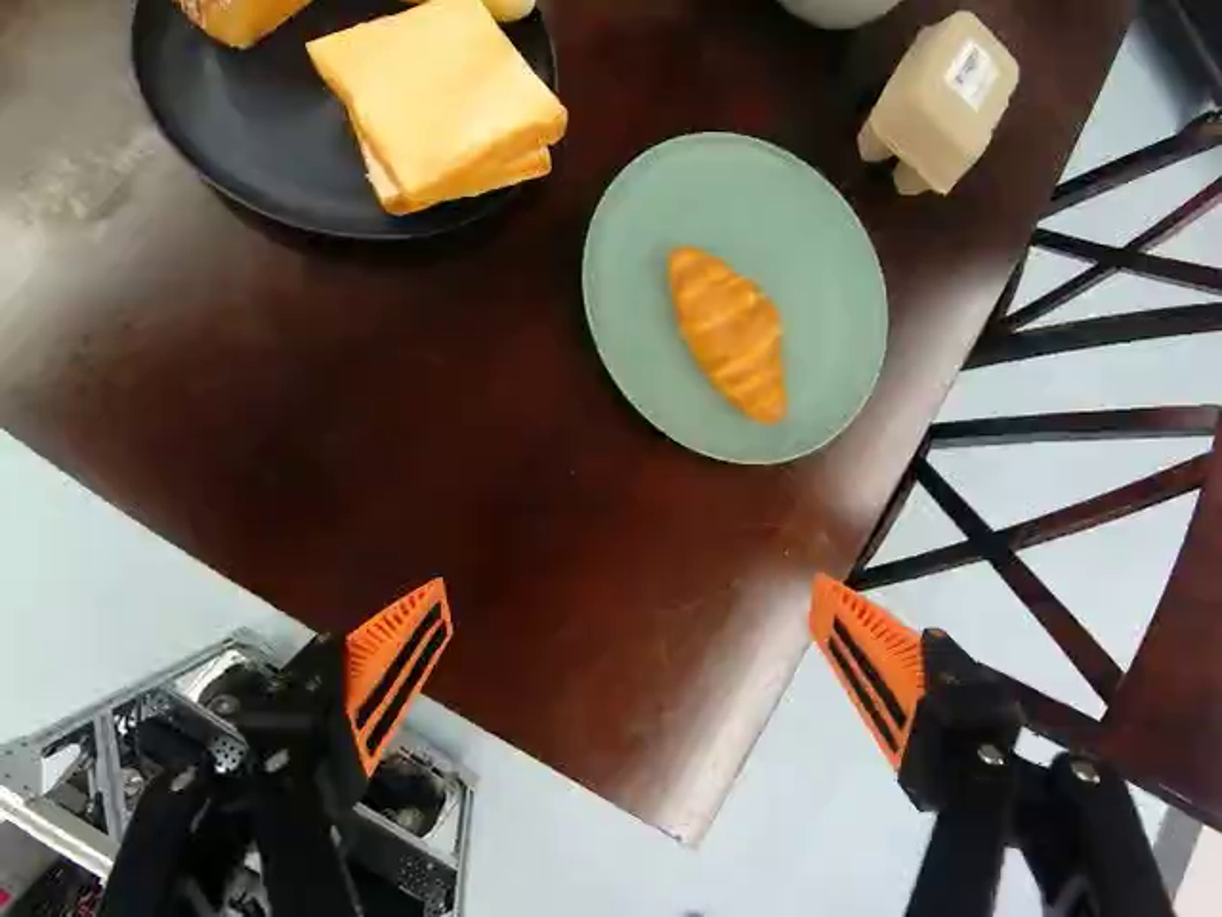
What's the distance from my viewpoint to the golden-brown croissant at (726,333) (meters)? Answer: 0.315 m
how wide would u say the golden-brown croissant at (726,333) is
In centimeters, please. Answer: 6.8 cm
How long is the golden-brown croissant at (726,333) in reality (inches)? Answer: 4.3 in
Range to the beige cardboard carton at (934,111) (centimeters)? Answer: 34.6 cm
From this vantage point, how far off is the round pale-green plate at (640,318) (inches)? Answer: 13.1 in
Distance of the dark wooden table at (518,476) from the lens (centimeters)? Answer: 31.1 cm
